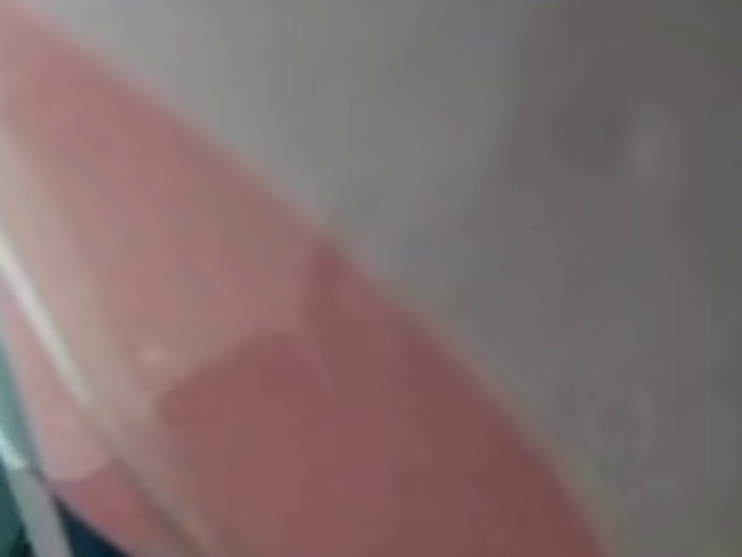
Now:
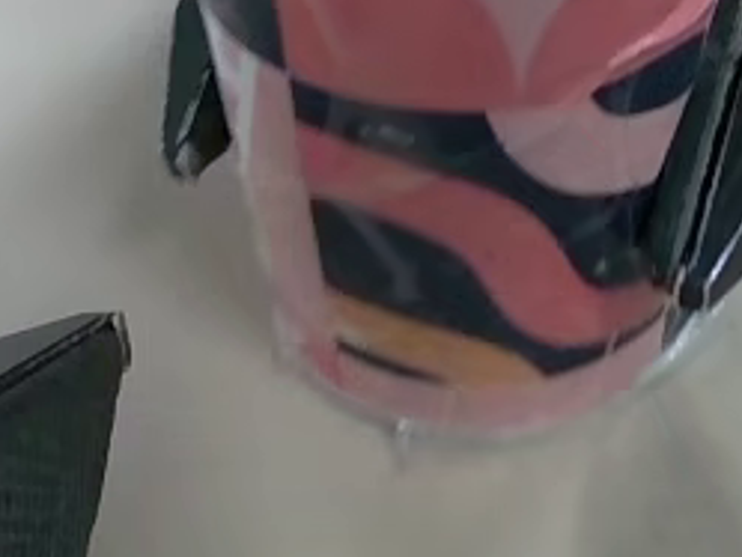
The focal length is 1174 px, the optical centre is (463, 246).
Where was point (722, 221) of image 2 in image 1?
moved
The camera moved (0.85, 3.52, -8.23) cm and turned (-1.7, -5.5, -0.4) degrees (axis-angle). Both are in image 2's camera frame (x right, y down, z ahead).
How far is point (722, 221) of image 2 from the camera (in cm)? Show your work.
Match in image 1: it moved, so can't triangulate
Depth by eye: about 11.1 cm
